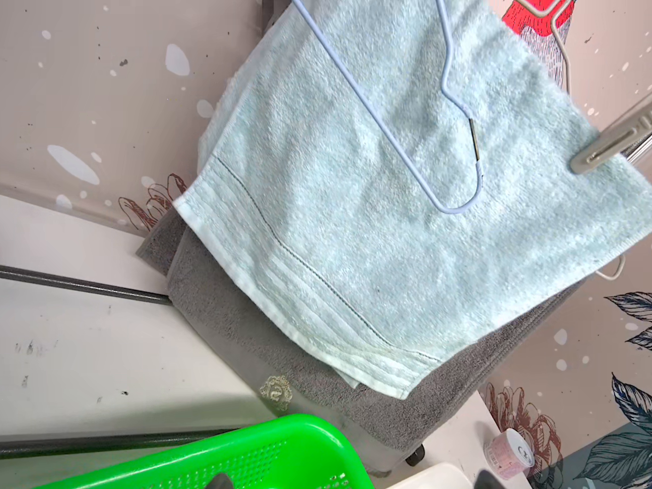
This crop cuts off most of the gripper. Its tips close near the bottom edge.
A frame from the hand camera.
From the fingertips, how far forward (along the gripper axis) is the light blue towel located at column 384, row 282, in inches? 9.2 inches.
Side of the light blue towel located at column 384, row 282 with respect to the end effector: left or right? Right.
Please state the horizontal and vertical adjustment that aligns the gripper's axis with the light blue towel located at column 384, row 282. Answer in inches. Right 1.3 inches and down 2.0 inches.
